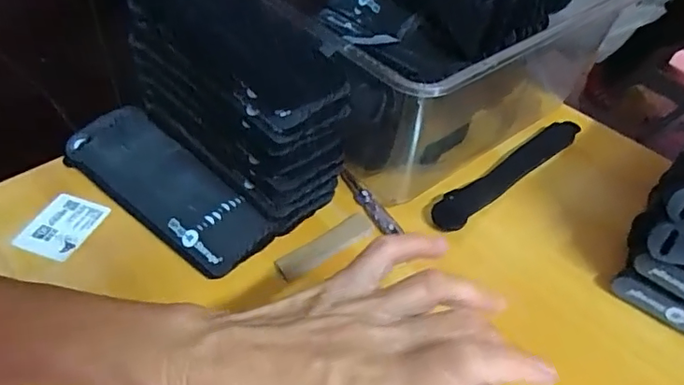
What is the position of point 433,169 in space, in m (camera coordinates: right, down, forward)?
(0.082, -0.021, 0.481)

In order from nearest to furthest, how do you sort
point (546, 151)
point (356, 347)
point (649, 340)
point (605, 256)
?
point (356, 347) < point (649, 340) < point (605, 256) < point (546, 151)

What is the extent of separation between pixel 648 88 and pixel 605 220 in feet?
2.279

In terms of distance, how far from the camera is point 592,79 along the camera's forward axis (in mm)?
1069

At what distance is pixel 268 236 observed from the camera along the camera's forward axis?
422mm

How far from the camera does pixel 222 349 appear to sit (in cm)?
24.0

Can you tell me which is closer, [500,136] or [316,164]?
[316,164]

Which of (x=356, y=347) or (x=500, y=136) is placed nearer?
(x=356, y=347)

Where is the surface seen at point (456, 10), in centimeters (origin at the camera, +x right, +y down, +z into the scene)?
(10.8, -17.1, 50.4)

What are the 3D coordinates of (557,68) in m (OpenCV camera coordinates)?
(0.438, -0.252, 1.091)

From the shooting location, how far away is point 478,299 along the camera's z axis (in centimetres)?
26.1

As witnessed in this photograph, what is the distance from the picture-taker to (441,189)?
0.469 meters

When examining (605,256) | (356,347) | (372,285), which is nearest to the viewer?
(356,347)

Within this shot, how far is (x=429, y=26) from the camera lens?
53.3 centimetres

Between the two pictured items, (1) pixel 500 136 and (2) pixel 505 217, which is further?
(1) pixel 500 136

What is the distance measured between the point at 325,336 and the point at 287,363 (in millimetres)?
20

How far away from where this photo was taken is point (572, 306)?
41.1cm

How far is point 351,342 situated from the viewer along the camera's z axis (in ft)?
0.769

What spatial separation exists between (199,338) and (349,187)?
0.236 m

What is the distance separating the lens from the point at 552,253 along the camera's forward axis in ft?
1.460

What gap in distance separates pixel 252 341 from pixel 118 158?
295 millimetres

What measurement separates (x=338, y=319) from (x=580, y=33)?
97.5cm

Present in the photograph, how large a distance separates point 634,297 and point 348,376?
27.6cm
